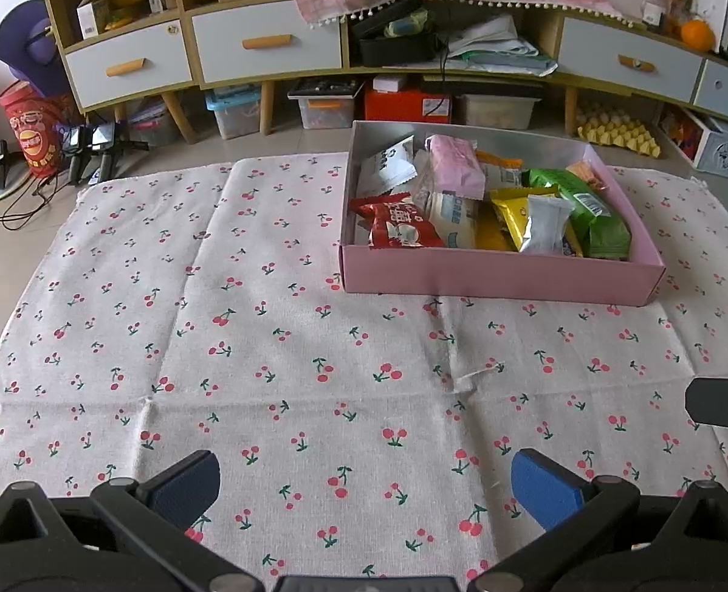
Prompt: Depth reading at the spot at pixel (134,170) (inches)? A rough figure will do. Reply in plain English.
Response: Estimated at 45 in.

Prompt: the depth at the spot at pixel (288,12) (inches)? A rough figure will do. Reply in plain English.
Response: Its depth is about 36 in.

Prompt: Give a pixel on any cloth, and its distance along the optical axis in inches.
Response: (272,361), 11 in

